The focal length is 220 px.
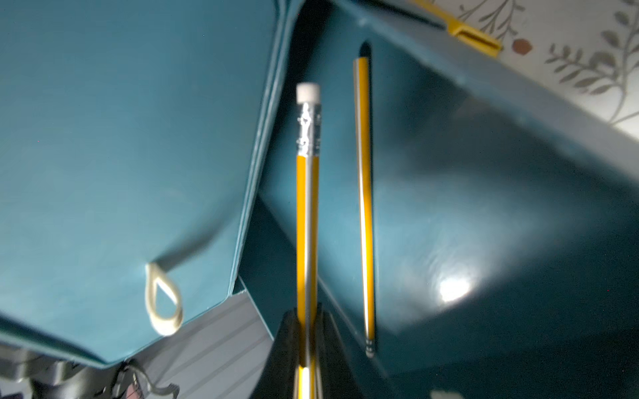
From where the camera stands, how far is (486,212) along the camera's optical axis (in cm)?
9.4

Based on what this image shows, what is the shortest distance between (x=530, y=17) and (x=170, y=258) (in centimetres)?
20.8

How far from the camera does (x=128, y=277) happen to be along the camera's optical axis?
0.083m

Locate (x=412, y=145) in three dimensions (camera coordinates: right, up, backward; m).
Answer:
(0.048, 0.022, -0.105)

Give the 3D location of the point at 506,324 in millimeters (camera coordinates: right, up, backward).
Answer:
(90, -55, -101)

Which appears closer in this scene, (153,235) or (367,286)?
(153,235)

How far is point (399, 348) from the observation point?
6.10 inches

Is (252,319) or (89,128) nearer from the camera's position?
(89,128)

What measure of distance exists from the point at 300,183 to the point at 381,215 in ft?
0.267

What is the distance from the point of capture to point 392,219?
12.9cm

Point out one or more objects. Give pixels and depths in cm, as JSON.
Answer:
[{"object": "golden-yellow pencil", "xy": [307, 207], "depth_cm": 7.0}]

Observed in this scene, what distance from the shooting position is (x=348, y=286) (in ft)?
0.576

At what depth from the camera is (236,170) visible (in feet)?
0.244

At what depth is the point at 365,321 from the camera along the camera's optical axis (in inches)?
6.59

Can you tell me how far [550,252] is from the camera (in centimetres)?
8.4

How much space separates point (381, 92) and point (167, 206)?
0.099 m

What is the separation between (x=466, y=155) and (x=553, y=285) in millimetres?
57
